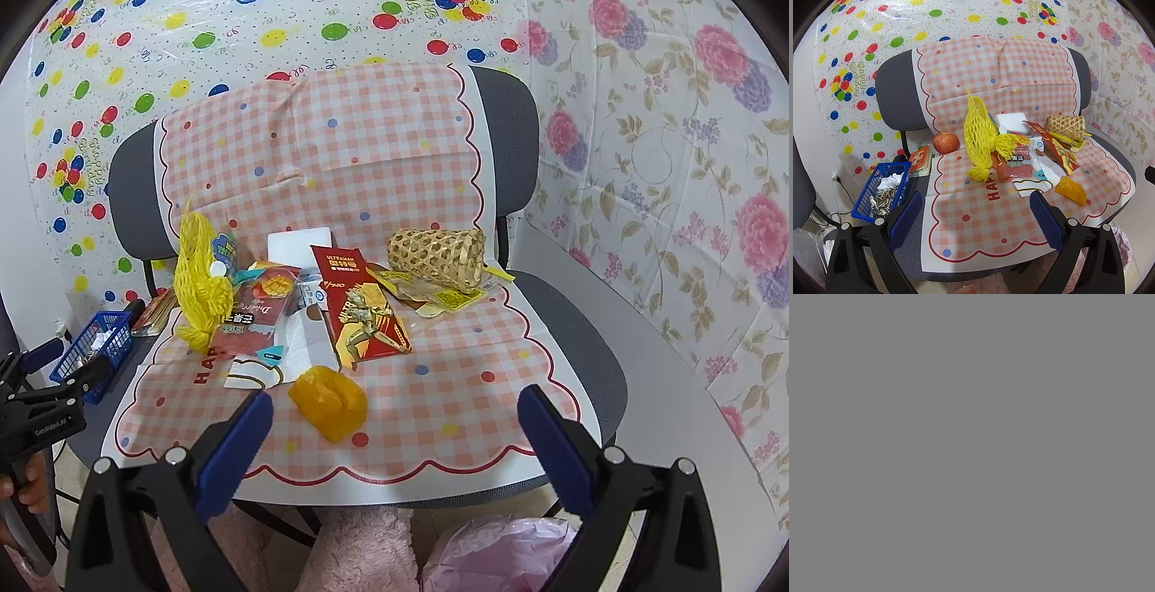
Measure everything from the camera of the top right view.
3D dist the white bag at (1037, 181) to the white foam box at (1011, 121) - 20.0cm
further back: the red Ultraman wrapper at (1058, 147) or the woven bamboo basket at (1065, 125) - the woven bamboo basket
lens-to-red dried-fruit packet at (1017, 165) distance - 27.5cm
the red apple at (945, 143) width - 8.0cm
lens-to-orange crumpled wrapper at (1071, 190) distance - 23.3cm
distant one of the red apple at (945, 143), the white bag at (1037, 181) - the red apple
